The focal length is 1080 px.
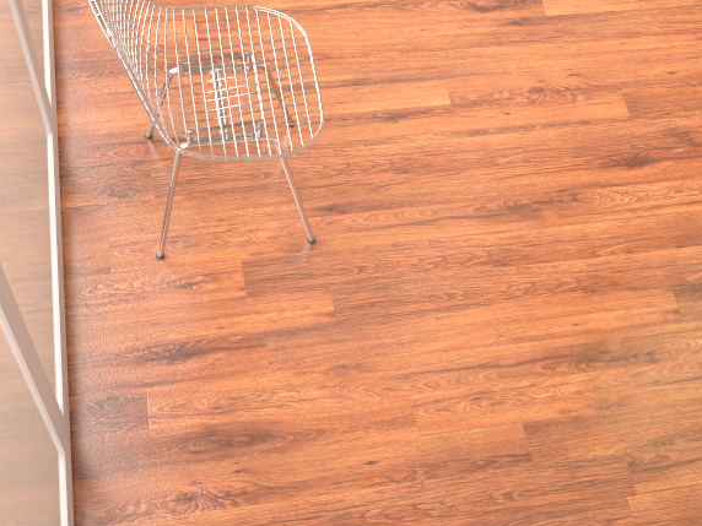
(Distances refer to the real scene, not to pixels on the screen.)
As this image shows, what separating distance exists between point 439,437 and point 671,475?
0.63 meters

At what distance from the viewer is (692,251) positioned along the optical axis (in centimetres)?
328

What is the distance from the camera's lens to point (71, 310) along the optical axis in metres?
3.05

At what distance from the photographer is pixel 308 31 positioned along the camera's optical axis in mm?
3684

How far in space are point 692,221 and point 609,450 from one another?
33.7 inches

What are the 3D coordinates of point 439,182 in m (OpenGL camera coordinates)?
(0.28, 0.25, -3.37)

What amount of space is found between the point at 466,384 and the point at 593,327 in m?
0.43

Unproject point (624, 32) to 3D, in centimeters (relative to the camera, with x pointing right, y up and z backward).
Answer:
(95, 80, -377)

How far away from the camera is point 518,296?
10.4ft

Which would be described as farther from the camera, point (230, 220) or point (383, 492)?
point (230, 220)

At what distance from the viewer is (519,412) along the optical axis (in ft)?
9.69

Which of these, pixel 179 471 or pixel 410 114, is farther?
pixel 410 114

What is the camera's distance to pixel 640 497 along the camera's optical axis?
284cm

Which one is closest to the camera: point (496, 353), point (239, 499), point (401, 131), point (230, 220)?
point (239, 499)

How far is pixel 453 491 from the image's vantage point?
282cm

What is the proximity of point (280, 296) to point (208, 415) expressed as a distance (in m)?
0.42

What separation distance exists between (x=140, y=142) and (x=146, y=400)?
0.88 m

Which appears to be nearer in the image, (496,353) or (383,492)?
(383,492)

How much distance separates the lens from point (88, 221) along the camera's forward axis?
3.22 metres

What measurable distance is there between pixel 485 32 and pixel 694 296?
118cm

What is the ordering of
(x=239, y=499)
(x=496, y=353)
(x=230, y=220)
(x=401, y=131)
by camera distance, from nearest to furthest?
(x=239, y=499), (x=496, y=353), (x=230, y=220), (x=401, y=131)

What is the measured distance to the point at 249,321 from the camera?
3.06m

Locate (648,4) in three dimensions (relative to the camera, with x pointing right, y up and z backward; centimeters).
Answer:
(106, 92, -385)
